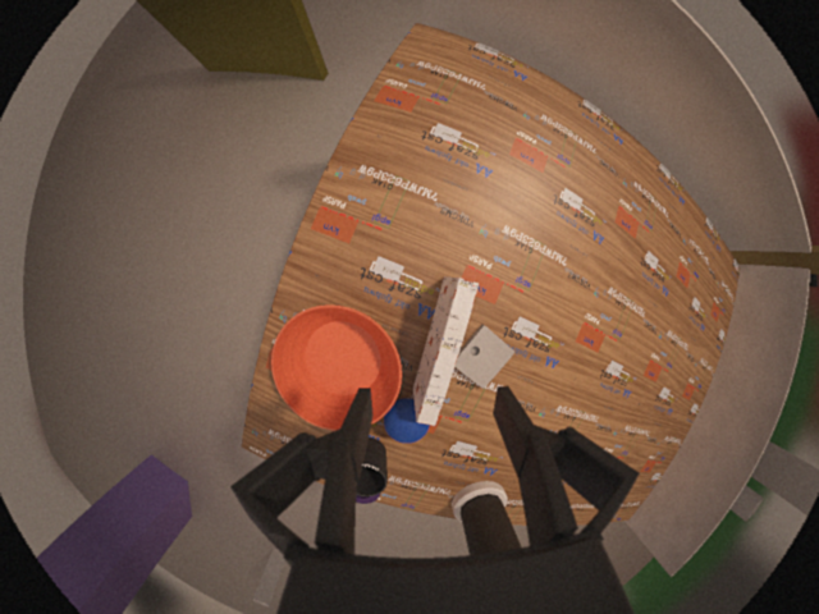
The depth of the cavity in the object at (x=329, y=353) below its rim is 5 cm.
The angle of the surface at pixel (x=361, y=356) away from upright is 90°.
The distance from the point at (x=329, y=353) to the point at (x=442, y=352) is 15 cm.
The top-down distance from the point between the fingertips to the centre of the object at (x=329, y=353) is 10 cm.
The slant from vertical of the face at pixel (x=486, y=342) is 89°.
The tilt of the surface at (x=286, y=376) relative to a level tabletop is 68°.
